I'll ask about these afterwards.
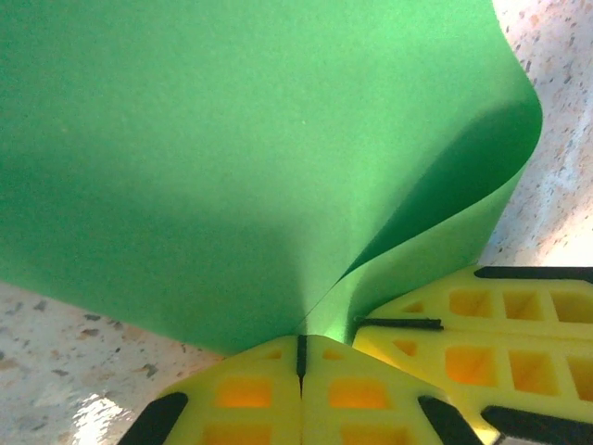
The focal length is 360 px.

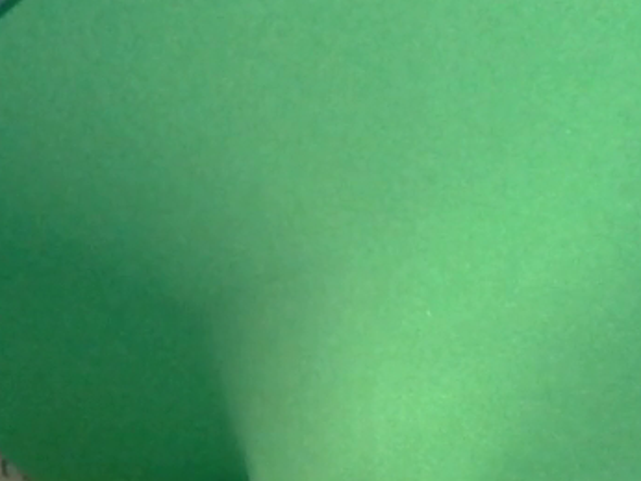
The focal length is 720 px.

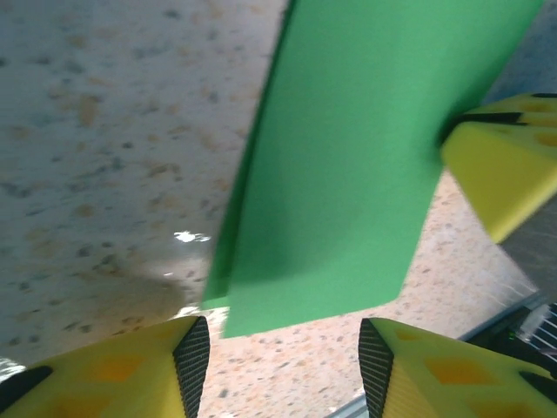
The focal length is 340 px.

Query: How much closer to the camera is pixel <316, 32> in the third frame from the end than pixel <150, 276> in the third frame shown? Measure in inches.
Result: 0.9 inches
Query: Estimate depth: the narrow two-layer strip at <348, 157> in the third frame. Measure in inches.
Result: 4.2 inches
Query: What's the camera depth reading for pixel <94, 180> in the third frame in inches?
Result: 2.6 inches
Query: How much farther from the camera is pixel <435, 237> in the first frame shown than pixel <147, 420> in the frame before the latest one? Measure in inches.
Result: 1.0 inches
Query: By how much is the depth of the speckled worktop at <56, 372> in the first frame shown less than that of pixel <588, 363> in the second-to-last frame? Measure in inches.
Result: 2.0 inches
